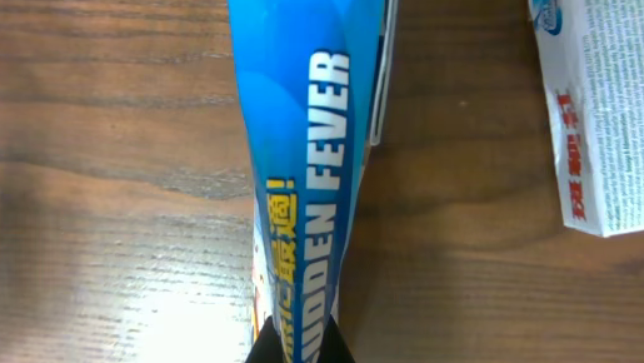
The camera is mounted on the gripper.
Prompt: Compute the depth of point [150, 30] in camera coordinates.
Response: ~6.3 inches.

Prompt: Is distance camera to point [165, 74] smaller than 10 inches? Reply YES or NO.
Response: YES.

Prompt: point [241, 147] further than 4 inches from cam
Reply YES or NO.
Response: YES.

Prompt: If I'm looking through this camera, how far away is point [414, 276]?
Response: ~6.6 inches.

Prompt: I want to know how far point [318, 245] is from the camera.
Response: ~2.4 inches.

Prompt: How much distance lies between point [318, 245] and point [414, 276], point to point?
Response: ~4.6 inches.

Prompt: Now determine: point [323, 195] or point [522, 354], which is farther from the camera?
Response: Point [522, 354].

